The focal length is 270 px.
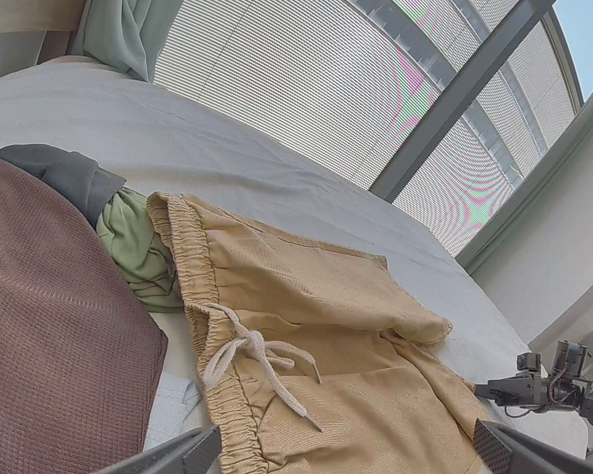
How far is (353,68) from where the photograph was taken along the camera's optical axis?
45.37 inches

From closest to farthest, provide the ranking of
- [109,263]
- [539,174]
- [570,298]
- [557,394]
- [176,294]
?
[109,263], [176,294], [557,394], [570,298], [539,174]

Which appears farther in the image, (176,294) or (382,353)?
(382,353)

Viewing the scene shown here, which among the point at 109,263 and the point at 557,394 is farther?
the point at 557,394

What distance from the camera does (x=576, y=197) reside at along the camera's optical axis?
1348 millimetres

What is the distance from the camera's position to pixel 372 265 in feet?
1.762

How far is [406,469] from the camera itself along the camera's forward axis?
0.605ft

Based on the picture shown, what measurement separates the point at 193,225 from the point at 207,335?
0.097 meters

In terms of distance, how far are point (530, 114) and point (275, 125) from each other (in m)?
1.650

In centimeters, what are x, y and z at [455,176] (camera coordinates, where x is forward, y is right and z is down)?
(152.8, 96.7, -41.8)

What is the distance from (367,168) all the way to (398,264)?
969 millimetres

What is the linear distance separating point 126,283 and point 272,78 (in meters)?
1.135

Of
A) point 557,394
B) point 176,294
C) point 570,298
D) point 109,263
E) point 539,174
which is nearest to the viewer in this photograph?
point 109,263

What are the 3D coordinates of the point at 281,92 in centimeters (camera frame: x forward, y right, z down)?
(114.6, -7.6, -62.4)

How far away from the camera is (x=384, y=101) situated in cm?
128.2

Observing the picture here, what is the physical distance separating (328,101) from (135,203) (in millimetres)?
1170

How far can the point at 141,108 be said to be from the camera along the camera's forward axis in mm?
617

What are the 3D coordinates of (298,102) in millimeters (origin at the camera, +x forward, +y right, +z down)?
(1190, -4, -604)

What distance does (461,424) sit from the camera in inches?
10.15

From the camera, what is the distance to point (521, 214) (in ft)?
5.377

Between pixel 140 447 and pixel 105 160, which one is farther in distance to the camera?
pixel 105 160

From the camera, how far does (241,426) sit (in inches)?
6.24

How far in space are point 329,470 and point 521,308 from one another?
2074 millimetres
